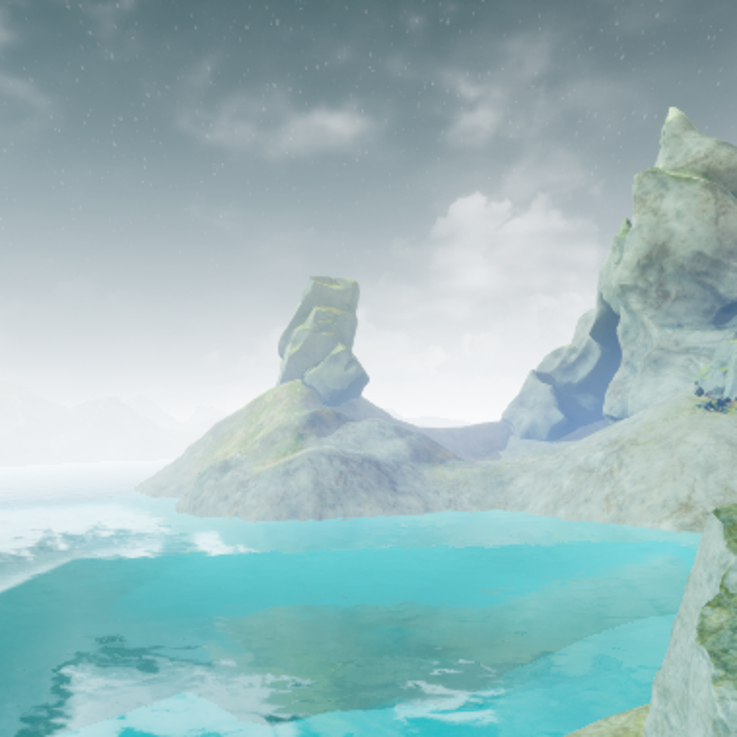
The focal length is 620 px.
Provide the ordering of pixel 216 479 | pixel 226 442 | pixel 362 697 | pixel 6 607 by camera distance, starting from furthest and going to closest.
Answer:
pixel 226 442 > pixel 216 479 > pixel 6 607 > pixel 362 697

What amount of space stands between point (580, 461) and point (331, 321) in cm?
4090

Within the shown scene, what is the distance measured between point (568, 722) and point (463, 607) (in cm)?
1934

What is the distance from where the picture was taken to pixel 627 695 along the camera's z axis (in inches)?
549

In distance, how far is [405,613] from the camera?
32133 mm

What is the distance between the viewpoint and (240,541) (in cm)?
3821

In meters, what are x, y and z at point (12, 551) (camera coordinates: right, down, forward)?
(-37.05, 19.15, 59.56)

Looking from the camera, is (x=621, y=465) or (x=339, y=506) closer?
(x=621, y=465)

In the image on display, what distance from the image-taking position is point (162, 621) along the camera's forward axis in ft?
103

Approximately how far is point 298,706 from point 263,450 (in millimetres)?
26298

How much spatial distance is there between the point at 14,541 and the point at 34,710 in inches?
1511

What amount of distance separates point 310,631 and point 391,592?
5.03 m

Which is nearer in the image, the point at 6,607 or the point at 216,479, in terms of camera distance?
the point at 6,607

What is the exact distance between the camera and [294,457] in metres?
45.4

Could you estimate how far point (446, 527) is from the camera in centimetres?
4136

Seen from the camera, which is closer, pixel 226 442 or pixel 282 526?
pixel 282 526

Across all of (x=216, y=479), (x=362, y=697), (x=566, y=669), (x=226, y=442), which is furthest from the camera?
(x=226, y=442)

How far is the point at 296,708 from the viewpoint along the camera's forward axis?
1037 inches

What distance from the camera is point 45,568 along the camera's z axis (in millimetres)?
50956

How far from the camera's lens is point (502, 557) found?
1493 inches

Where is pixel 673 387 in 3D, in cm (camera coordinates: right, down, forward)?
(2129, 179, 4656)

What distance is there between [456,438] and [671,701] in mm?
66900

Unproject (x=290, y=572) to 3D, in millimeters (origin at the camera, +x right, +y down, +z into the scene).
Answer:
(-4638, 12093, 34989)
